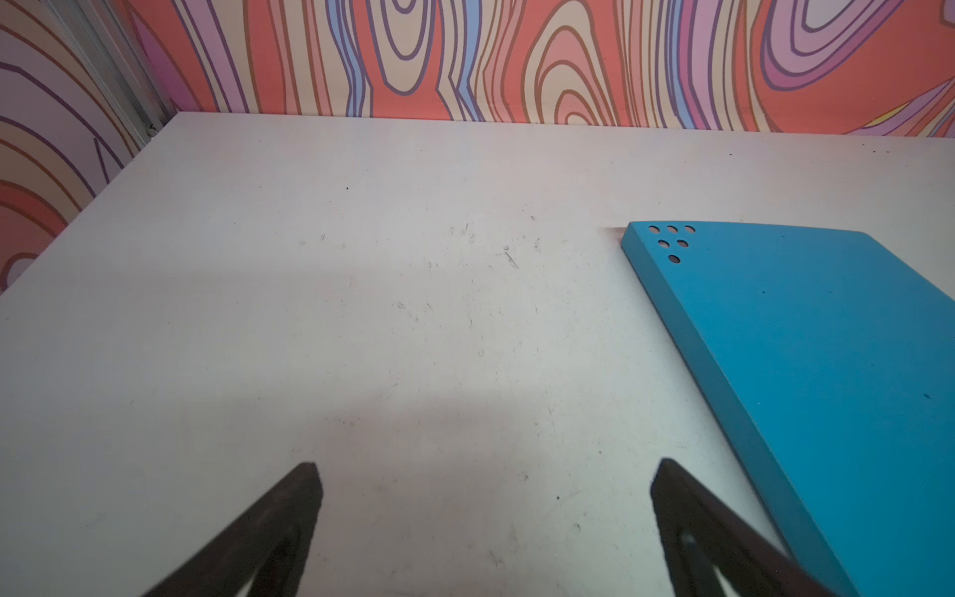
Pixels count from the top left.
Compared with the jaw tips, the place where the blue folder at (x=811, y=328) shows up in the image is higher.
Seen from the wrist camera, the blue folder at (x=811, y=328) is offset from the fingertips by 21 cm to the right.
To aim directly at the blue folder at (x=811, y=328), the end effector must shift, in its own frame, down.
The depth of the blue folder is 21 cm.
